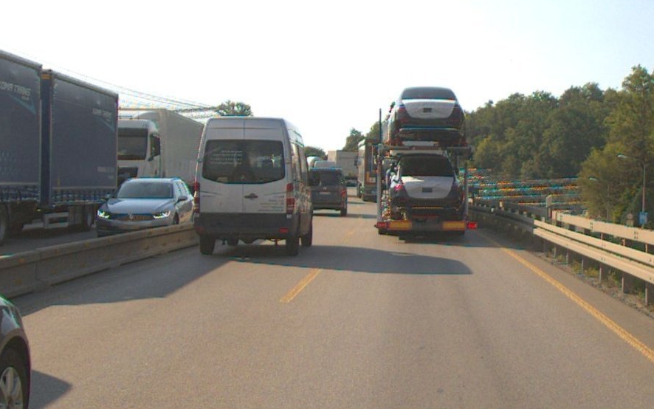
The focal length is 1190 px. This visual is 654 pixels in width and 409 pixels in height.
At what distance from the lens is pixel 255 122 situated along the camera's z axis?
894 inches

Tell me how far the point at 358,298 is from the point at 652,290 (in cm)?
377

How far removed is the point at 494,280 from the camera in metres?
17.9

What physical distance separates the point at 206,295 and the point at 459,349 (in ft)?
18.8

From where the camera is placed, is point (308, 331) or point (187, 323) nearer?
point (308, 331)

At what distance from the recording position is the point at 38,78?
2880cm

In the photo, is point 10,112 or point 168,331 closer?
point 168,331

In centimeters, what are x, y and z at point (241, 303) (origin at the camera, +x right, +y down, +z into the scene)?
(-102, 114, 1472)

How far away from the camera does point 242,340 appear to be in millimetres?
11462

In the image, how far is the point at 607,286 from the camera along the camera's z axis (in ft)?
56.8

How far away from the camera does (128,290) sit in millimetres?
16354

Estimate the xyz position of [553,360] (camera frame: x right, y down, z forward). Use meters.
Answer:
(1.91, 1.26, 9.96)

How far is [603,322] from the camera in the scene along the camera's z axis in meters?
12.8

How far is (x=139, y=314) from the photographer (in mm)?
13585

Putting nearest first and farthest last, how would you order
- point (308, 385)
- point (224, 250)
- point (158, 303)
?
point (308, 385), point (158, 303), point (224, 250)

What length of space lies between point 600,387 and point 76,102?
2559 cm

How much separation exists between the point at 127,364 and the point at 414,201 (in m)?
21.2

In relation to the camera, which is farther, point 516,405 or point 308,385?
point 308,385

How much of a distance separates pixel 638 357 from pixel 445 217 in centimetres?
2095

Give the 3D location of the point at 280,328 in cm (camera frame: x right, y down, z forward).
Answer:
(-46, 119, 1225)

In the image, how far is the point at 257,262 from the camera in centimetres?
2179

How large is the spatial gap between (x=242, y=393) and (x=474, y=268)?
12530mm

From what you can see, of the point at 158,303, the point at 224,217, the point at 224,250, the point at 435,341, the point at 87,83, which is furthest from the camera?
the point at 87,83
